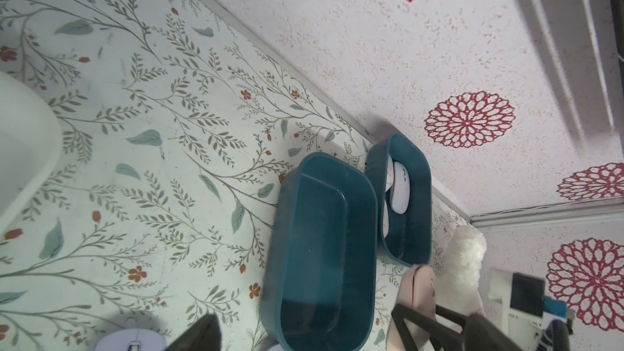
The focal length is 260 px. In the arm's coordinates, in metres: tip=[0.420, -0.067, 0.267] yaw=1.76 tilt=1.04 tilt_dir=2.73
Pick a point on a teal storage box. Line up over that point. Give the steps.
Teal storage box: pixel (318, 290)
Going straight down, the gripper lands at: (172, 291)
Offset right in the image ≈ 0.196 m
Offset up in the image ≈ -0.008 m
Image right, in the arm's axes = (cos(yaw), sin(yaw)) = (cos(1.76), sin(1.76)) = (-0.188, 0.982)
Image up, in the arm's axes = (-sin(yaw), cos(yaw)) = (-0.982, -0.188)
Move = offset right × image right + offset up × image up = 0.196 × (-0.188, 0.982) + (-0.008) × (-0.982, -0.188) = (-0.029, 0.194) m
New position = tip + move = (0.420, -0.067) + (-0.029, 0.194) = (0.391, 0.127) m
Length of the move = √((-0.029)² + 0.194²) = 0.196 m
Lined up before the move (within 0.02 m)? 0.196 ≥ 0.02, so no
